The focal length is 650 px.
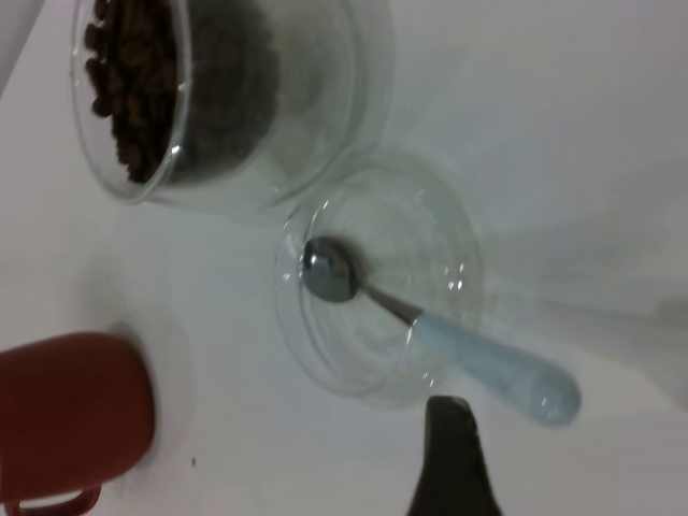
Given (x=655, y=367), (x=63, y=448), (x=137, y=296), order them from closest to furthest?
(x=655, y=367)
(x=63, y=448)
(x=137, y=296)

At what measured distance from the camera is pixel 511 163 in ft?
0.66

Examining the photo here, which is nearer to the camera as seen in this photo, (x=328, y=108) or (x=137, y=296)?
(x=328, y=108)

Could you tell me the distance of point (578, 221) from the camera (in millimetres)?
186

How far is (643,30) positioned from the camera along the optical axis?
0.554ft

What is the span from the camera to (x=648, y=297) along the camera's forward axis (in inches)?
6.82

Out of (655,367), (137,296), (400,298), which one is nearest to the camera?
(655,367)

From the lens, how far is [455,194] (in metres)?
0.22

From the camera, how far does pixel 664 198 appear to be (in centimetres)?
16.8

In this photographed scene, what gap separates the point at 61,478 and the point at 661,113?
0.34 m

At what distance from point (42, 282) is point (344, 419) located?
35.8cm

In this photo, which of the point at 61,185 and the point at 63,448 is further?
the point at 61,185

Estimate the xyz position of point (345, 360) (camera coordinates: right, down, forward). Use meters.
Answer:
(0.003, 0.039, 0.265)

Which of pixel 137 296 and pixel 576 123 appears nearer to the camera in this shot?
pixel 576 123

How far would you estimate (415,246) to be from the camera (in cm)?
23.1

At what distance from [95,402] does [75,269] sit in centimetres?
14.0

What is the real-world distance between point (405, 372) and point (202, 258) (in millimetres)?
146

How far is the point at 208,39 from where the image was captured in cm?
19.6

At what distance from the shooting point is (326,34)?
24.8 cm

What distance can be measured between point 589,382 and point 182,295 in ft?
0.77

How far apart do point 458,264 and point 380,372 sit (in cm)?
5.8

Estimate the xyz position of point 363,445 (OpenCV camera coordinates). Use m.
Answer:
(0.010, 0.072, 0.261)

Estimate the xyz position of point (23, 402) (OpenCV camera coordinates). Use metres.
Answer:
(-0.165, 0.073, 0.346)
